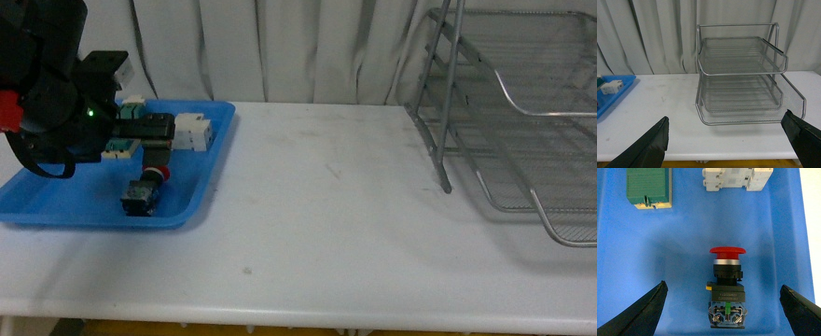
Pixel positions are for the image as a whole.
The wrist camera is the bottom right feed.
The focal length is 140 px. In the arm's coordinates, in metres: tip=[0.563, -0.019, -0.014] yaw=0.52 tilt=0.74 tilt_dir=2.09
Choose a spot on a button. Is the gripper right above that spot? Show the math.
Button: at (726, 290)
Going straight down, the gripper lands at: (717, 284)
Offset right in the image ~ 0.008 m
Offset up in the image ~ -0.007 m
Image right, in the arm's axes = (cos(yaw), sin(yaw)) = (cos(0.52), sin(0.52)) = (0.868, 0.497)
Image up, in the arm's axes = (-sin(yaw), cos(yaw)) = (-0.497, 0.868)
Move = offset right * image right + offset up * image up = 0.008 * (0.868, 0.497) + (-0.007) * (-0.497, 0.868) = (0.010, -0.002) m
New position = tip + move = (0.563, -0.019) + (0.010, -0.002) = (0.573, -0.021) m
Distance to move = sqrt(0.010**2 + (-0.002)**2) = 0.010 m
Lined up (within 0.02 m)? 0.010 < 0.02, so yes
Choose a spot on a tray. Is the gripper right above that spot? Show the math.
Tray: at (684, 255)
Going straight down, the gripper lands at: (717, 284)
Offset right in the image ~ -0.038 m
Offset up in the image ~ 0.034 m
Image right, in the arm's axes = (cos(yaw), sin(yaw)) = (cos(0.52), sin(0.52)) = (0.868, 0.497)
Image up, in the arm's axes = (-sin(yaw), cos(yaw)) = (-0.497, 0.868)
Move = offset right * image right + offset up * image up = -0.038 * (0.868, 0.497) + 0.034 * (-0.497, 0.868) = (-0.050, 0.011) m
New position = tip + move = (0.563, -0.019) + (-0.050, 0.011) = (0.513, -0.008) m
Distance to move = sqrt((-0.050)**2 + 0.011**2) = 0.051 m
Lined up (within 0.02 m)? 0.051 >= 0.02, so no
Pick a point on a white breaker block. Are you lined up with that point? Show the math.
White breaker block: at (737, 178)
Going straight down, the gripper lands at: (717, 284)
Offset right in the image ~ 0.023 m
Offset up in the image ~ 0.121 m
Image right, in the arm's axes = (cos(yaw), sin(yaw)) = (cos(0.52), sin(0.52)) = (0.868, 0.497)
Image up, in the arm's axes = (-sin(yaw), cos(yaw)) = (-0.497, 0.868)
Move = offset right * image right + offset up * image up = 0.023 * (0.868, 0.497) + 0.121 * (-0.497, 0.868) = (-0.040, 0.116) m
New position = tip + move = (0.563, -0.019) + (-0.040, 0.116) = (0.523, 0.097) m
Distance to move = sqrt((-0.040)**2 + 0.116**2) = 0.123 m
Lined up (within 0.02 m)? 0.123 >= 0.02, so no
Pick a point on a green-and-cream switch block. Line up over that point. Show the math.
Green-and-cream switch block: at (649, 187)
Going straight down, the gripper lands at: (717, 284)
Offset right in the image ~ -0.076 m
Offset up in the image ~ 0.101 m
Image right, in the arm's axes = (cos(yaw), sin(yaw)) = (cos(0.52), sin(0.52)) = (0.868, 0.497)
Image up, in the arm's axes = (-sin(yaw), cos(yaw)) = (-0.497, 0.868)
Move = offset right * image right + offset up * image up = -0.076 * (0.868, 0.497) + 0.101 * (-0.497, 0.868) = (-0.116, 0.050) m
New position = tip + move = (0.563, -0.019) + (-0.116, 0.050) = (0.447, 0.031) m
Distance to move = sqrt((-0.116)**2 + 0.050**2) = 0.126 m
Lined up before moving (within 0.02 m)? 0.126 >= 0.02, so no
